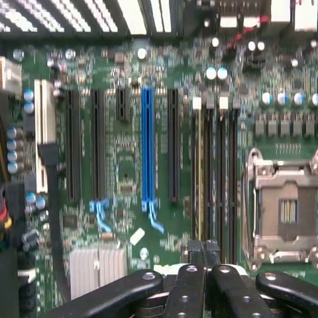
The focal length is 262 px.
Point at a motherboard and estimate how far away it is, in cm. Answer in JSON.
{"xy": [128, 165], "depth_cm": 21.6}
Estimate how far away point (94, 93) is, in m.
0.204
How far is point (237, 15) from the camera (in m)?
0.200
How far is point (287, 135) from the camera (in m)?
0.217
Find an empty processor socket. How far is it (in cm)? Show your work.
Pixel: (287, 209)
Opposite edges: (289, 161), (289, 261)
Size in pixels = 261 - 161 = 100 px
True size: about 8.4 cm
Distance = focal length * true size / size in pixels = 262 * 8.4 / 100 = 22.0 cm
